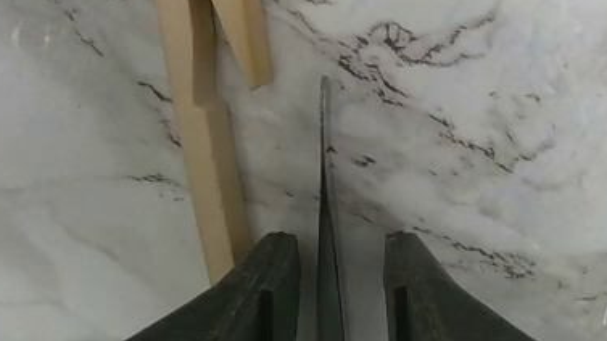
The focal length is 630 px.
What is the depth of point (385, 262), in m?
0.149
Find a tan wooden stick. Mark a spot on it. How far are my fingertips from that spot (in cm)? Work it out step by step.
Where the fingertips would meet: pixel (342, 249), depth ≈ 14.9 cm
Tan wooden stick: pixel (182, 8), depth ≈ 13.0 cm
Ahead = object depth − fingertip depth = 13.0 − 14.9 = -1.9 cm
Right of the fingertips ≈ -3.2 cm
Down from the fingertips ≈ -5.2 cm
Total distance = √(ahead² + right² + down²) = √((-1.9)² + (-3.2)² + (-5.2)²) = 6.4 cm
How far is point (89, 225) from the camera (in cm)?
15.4
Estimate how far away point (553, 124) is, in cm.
14.3
